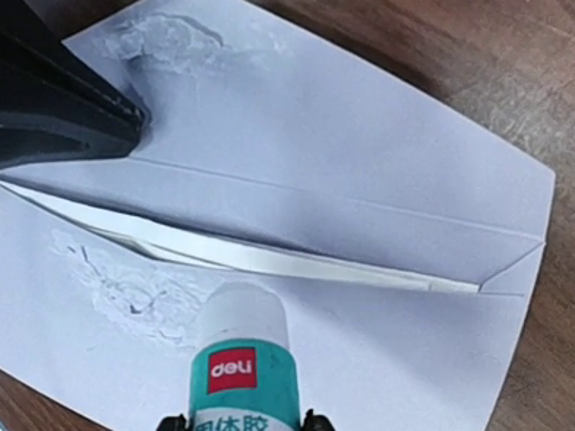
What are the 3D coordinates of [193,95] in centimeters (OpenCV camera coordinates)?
(-2.8, -3.6, 14.5)

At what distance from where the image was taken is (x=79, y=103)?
12.3 cm

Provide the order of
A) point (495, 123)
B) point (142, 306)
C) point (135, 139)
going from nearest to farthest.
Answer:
1. point (495, 123)
2. point (135, 139)
3. point (142, 306)

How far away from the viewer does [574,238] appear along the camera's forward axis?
120 millimetres

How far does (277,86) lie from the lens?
0.445 ft

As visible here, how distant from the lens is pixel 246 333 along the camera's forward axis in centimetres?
10.0

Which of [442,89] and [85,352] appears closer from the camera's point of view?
[442,89]

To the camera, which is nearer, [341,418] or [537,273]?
[537,273]

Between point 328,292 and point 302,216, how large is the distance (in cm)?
2.4

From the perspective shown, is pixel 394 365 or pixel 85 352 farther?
pixel 85 352

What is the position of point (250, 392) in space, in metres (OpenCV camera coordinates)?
(-0.006, 0.033, 0.089)

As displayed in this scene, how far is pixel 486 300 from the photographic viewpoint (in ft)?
0.427

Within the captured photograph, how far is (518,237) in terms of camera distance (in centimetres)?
12.5

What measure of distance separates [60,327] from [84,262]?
0.109 feet

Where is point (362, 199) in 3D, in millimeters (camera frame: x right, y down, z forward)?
(20, -4, 136)

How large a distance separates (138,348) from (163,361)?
1.1 cm

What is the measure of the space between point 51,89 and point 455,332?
0.129 metres

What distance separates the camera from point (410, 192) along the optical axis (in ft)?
0.431

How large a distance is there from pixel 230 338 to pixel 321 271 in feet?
0.161

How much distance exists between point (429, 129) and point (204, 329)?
76 millimetres

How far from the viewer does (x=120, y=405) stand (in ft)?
0.583

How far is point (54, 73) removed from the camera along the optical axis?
0.391 feet

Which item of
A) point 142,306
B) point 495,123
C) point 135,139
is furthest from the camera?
point 142,306
